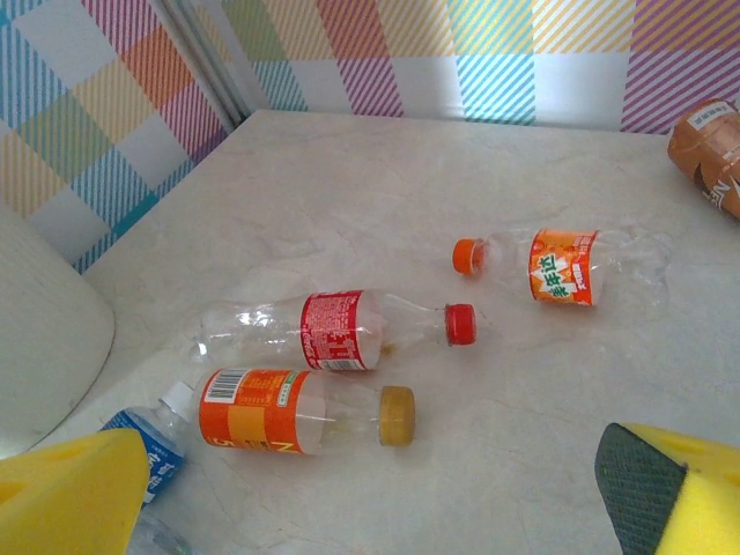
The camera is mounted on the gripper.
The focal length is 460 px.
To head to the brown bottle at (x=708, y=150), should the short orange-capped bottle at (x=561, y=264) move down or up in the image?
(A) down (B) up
(B) up
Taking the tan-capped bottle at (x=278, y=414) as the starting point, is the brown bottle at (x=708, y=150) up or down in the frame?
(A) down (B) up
(B) up
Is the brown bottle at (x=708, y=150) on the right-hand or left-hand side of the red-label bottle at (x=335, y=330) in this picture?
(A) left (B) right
(B) right
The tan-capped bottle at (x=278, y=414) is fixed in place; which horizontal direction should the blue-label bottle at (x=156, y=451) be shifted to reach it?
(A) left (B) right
(B) right
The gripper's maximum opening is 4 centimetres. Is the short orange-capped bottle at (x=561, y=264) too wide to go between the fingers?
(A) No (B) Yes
(B) Yes
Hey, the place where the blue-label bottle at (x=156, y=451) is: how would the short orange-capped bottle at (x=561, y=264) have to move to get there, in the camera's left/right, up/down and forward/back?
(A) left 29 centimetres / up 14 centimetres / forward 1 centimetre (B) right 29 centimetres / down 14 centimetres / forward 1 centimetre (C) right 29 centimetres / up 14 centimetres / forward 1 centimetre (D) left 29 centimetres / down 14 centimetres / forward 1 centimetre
(D) left 29 centimetres / down 14 centimetres / forward 1 centimetre
